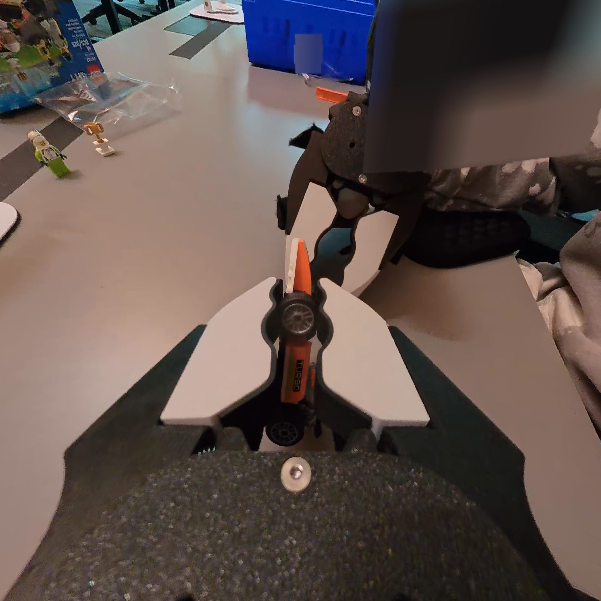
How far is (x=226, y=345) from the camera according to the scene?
0.084 meters

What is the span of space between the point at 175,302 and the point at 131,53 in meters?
0.654

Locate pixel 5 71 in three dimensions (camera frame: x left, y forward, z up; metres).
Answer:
(0.368, 0.315, 0.286)

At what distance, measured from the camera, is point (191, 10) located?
75.7cm

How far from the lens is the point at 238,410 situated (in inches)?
2.55

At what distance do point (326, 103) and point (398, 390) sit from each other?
572mm

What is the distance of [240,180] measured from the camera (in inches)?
12.72

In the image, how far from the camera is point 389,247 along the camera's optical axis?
0.186 metres

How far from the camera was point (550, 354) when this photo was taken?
0.233 meters

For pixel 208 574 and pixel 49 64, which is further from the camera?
pixel 49 64

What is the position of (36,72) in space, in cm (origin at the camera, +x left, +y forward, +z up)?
(35.1, 33.6, 30.3)

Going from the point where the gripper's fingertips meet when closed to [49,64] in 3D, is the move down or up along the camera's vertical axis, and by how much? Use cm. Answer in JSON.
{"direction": "up", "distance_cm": 31.1}

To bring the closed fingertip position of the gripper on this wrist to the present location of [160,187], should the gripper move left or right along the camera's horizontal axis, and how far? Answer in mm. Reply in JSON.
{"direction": "left", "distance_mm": 164}

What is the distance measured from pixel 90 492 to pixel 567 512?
0.885 feet

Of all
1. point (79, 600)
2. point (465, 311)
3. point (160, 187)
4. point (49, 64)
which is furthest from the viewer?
point (49, 64)

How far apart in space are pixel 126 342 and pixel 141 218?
0.471 feet

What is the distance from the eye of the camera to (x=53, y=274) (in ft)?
0.722

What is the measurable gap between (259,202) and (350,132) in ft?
0.516

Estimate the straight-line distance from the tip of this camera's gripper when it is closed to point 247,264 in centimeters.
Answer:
12.2

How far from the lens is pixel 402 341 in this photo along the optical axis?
3.47 inches

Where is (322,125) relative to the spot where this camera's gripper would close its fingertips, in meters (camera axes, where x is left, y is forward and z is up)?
(-0.039, 0.283, 0.286)

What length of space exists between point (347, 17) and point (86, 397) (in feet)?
2.380

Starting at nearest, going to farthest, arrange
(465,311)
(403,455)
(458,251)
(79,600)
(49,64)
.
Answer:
1. (79,600)
2. (403,455)
3. (465,311)
4. (458,251)
5. (49,64)

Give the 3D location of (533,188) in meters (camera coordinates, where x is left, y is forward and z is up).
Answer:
(-0.264, 0.285, 0.127)

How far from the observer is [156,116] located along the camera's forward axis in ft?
1.262

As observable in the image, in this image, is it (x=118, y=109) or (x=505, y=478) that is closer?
(x=505, y=478)

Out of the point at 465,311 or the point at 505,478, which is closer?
the point at 505,478
